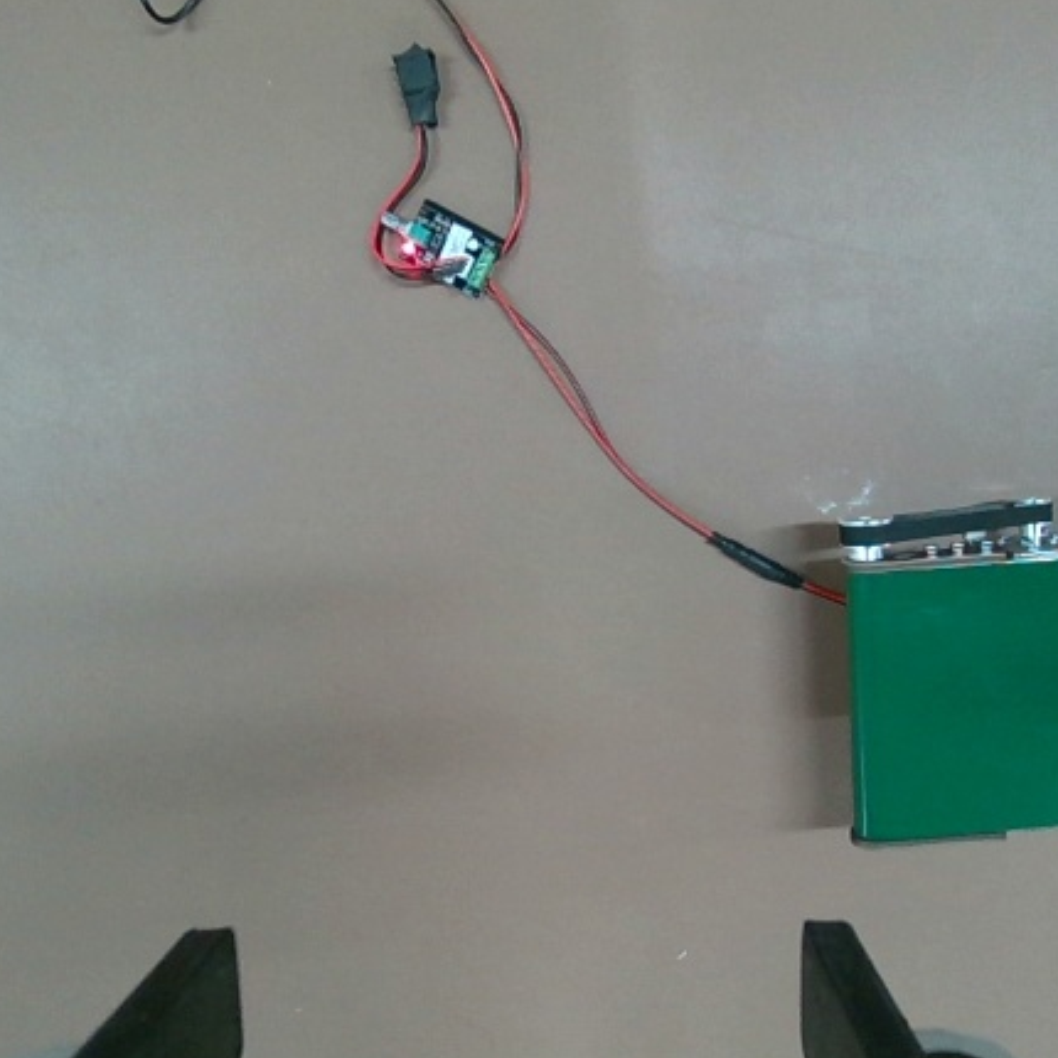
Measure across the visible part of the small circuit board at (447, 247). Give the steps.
Real size ≈ 5.0 cm
Edges: (408, 227), (491, 270)
Size in pixels = √((491 - 408)² + (270 - 227)²) = 93 px
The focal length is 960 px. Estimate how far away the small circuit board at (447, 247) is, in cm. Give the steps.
Depth = focal length · real size / size in pixels = 960 · 5.0 / 93 = 51.6 cm
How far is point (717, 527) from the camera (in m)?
0.56
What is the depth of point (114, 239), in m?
0.52
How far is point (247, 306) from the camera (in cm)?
53.1
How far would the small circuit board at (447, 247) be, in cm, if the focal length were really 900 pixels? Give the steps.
Depth = focal length · real size / size in pixels = 900 · 5.0 / 93 = 48.4 cm
